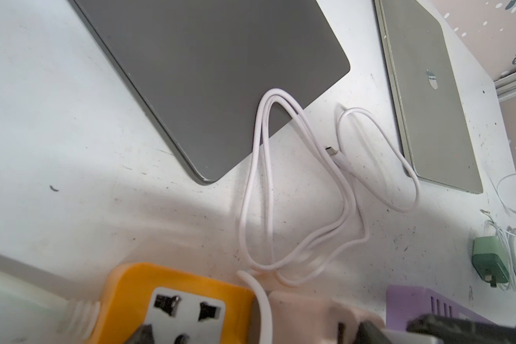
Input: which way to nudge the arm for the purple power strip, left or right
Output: right
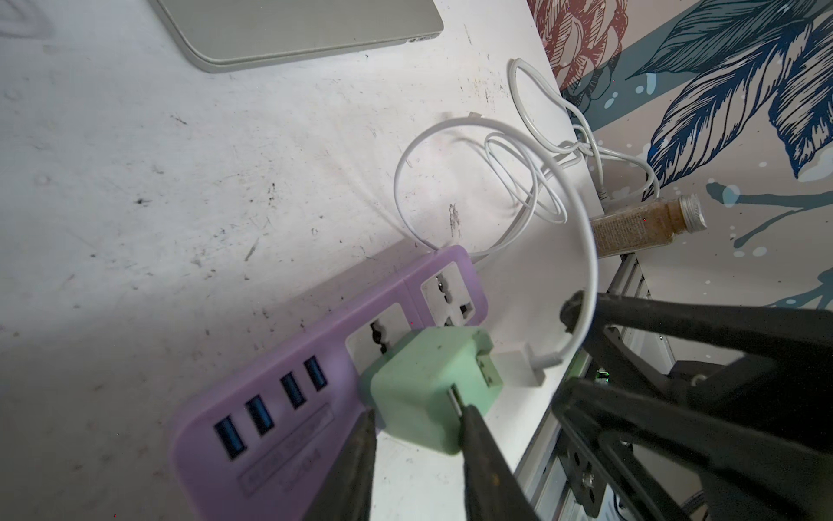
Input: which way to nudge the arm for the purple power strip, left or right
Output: left
